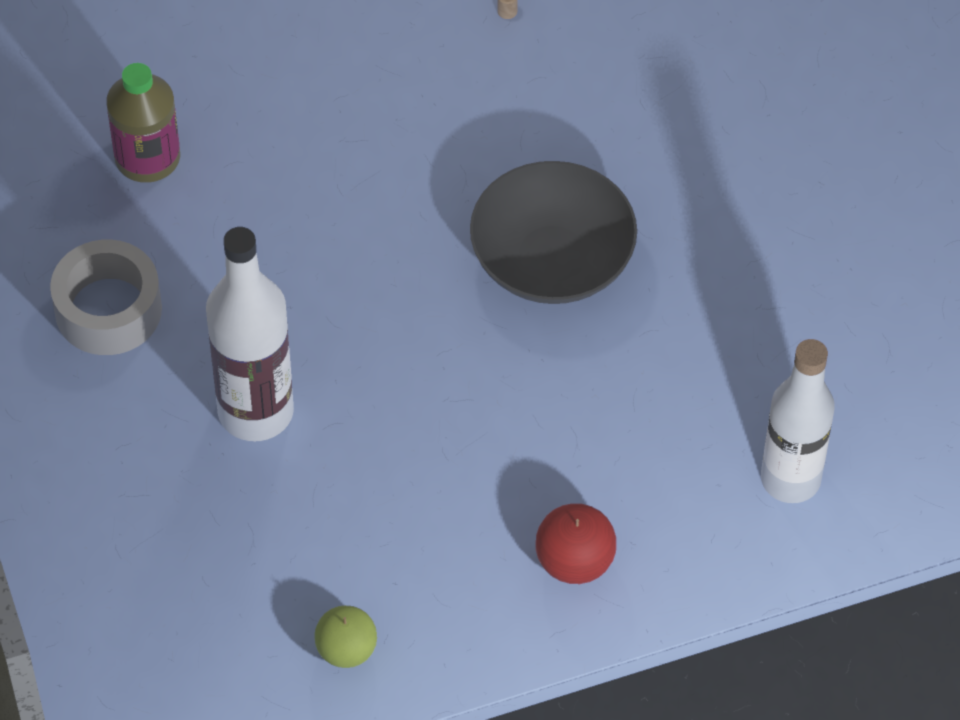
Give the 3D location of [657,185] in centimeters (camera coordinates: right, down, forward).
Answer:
(18.4, -18.1, 356.0)

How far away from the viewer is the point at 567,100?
11.866ft

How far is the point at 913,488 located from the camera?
11.058ft

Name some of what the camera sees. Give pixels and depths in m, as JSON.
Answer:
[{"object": "bottle", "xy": [249, 345], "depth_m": 3.243}]

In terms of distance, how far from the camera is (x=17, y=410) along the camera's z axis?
3.41 meters

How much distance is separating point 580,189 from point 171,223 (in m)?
0.42

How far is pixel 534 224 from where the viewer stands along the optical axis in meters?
3.53

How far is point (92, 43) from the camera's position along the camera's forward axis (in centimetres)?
365.2

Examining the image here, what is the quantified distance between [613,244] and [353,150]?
0.30m

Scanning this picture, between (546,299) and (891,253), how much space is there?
370 mm

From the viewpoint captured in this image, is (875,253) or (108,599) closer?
(108,599)

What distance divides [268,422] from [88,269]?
0.26 meters

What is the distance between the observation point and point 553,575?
3.28 m

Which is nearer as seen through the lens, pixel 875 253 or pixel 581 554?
pixel 581 554

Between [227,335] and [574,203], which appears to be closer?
[227,335]

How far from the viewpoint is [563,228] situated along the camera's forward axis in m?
3.53

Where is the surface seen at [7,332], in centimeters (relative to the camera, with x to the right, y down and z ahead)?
(-47.7, -2.8, 345.9)

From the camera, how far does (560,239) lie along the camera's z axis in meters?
3.52
